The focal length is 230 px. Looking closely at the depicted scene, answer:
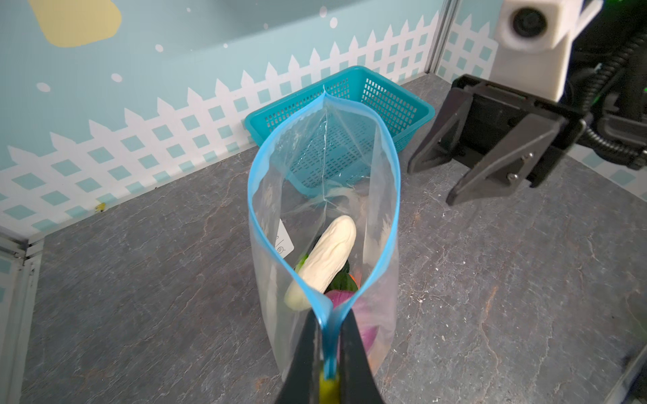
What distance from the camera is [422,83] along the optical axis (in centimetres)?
74.5

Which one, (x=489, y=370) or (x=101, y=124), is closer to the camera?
(x=489, y=370)

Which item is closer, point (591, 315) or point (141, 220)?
point (591, 315)

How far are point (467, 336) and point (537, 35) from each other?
1.213ft

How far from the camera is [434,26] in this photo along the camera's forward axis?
0.72 m

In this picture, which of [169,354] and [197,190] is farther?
[197,190]

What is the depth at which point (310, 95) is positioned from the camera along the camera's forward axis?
557mm

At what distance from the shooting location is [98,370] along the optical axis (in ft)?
1.11

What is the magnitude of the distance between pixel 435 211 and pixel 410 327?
222mm

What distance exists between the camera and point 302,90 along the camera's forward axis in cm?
54.7

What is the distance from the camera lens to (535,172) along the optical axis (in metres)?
0.19

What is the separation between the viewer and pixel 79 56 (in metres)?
0.37

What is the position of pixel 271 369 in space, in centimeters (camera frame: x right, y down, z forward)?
(-8.3, 24.0, 33.2)

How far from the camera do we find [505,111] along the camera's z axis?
18.0cm

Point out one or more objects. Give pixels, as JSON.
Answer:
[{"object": "light-blue zipper strip", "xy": [253, 195]}]

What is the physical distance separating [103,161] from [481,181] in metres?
0.67

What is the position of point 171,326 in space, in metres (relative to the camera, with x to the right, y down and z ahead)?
(-0.255, 0.200, 0.368)

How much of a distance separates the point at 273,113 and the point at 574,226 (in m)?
0.66
